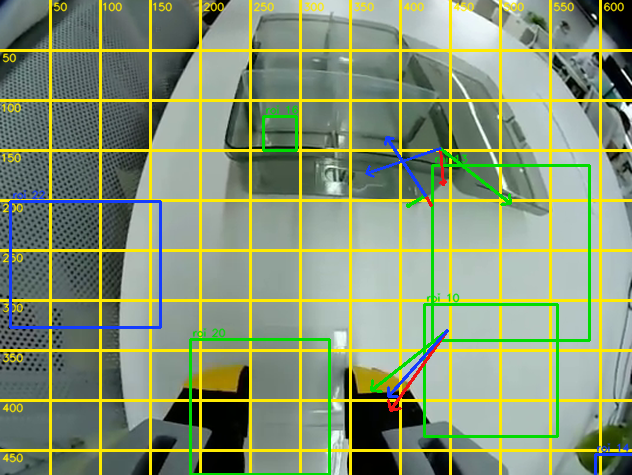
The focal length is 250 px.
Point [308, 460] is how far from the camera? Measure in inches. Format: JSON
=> {"answer_in": 3.9}
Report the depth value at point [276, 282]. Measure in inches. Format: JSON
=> {"answer_in": 5.0}
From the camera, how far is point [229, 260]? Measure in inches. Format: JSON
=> {"answer_in": 5.1}
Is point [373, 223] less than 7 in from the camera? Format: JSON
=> {"answer": true}
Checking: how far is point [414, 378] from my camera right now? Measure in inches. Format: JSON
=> {"answer_in": 4.6}
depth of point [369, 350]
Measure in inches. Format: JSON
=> {"answer_in": 4.8}
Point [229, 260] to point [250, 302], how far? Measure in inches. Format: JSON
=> {"answer_in": 1.0}
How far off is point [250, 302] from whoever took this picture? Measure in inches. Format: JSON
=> {"answer_in": 4.9}
